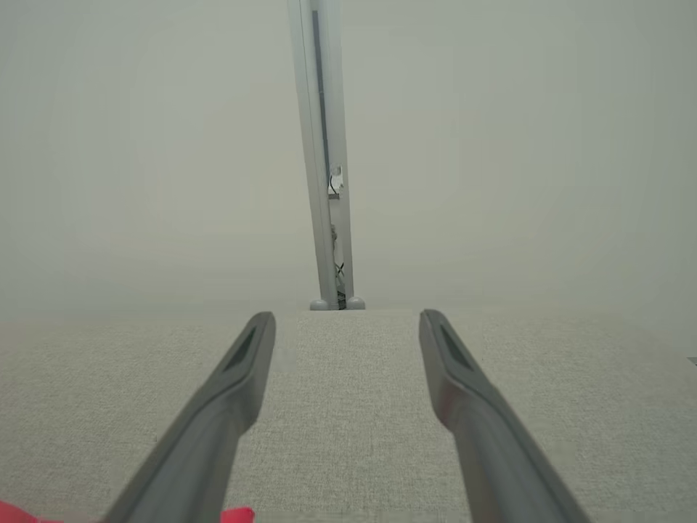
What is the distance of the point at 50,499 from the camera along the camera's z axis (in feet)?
0.69

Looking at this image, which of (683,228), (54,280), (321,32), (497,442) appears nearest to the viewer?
(497,442)

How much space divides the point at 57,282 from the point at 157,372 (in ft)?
2.06

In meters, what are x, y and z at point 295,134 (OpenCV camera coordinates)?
(-0.095, -0.226, 0.639)

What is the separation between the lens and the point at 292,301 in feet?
2.50

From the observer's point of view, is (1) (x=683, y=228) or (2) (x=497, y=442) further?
(1) (x=683, y=228)

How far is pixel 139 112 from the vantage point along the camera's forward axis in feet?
2.05

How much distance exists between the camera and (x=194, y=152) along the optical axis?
2.137 feet

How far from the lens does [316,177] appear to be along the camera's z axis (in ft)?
2.19

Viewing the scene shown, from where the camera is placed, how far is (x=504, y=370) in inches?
12.51

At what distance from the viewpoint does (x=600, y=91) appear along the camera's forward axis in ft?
1.93

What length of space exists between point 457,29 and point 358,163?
0.864 feet

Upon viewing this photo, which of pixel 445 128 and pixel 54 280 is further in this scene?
pixel 54 280

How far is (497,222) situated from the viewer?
683 millimetres

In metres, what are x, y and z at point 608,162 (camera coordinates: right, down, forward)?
(0.455, -0.174, 0.629)

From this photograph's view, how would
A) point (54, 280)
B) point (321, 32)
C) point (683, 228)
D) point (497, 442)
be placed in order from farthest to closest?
point (54, 280), point (683, 228), point (321, 32), point (497, 442)

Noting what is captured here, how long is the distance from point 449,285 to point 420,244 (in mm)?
110

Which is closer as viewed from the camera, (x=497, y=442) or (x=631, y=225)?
(x=497, y=442)

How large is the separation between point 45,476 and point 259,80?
59.3 cm

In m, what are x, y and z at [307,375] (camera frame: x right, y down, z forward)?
(-0.037, 0.102, 0.318)

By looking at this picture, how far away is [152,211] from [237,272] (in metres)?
0.20

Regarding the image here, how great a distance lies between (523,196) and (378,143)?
0.28 meters

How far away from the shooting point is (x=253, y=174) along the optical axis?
2.184 feet
